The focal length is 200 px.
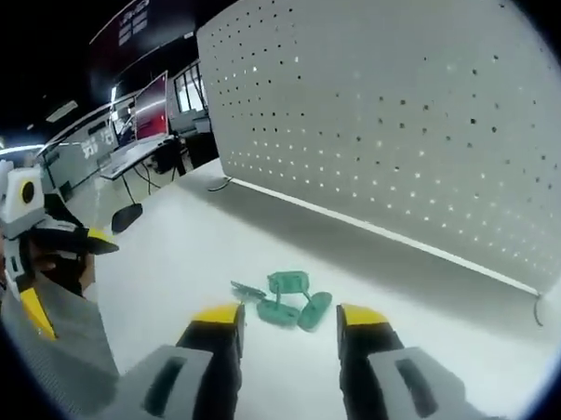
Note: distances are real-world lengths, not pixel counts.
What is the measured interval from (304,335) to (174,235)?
0.27 metres

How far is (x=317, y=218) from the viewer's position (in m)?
0.30

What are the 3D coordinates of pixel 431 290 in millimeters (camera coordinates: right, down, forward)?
(172, 92, 163)

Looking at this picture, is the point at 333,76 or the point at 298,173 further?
the point at 298,173

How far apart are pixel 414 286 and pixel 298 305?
0.14 m

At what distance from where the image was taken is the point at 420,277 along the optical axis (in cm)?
18.1

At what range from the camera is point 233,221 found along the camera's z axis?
0.32 meters

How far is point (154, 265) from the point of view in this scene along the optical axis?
0.26 metres

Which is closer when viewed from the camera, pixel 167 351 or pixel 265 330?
pixel 167 351

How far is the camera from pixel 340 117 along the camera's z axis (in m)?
0.21

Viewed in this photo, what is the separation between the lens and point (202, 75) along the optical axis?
320 millimetres

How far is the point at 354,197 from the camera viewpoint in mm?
254

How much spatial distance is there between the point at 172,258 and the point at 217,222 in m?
0.10

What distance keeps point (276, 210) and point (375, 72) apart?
10.03 inches

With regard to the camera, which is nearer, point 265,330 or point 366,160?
point 265,330

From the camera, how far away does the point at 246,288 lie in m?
0.20

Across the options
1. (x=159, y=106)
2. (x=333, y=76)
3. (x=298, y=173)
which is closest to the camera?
(x=333, y=76)

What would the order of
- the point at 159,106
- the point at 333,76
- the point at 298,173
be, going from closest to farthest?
1. the point at 333,76
2. the point at 298,173
3. the point at 159,106

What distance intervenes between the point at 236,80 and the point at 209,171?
31.0 centimetres

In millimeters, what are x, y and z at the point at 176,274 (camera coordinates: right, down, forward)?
(-146, 89, 237)

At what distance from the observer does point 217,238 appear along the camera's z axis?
0.956 ft

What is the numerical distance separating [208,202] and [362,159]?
11.93 inches

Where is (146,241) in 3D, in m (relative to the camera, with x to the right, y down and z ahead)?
(-0.254, 0.057, 0.306)
